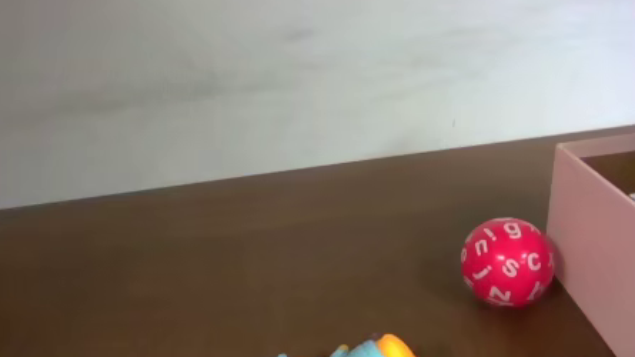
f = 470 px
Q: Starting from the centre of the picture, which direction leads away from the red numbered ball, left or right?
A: Left
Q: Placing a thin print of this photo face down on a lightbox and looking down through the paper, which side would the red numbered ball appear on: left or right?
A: Left
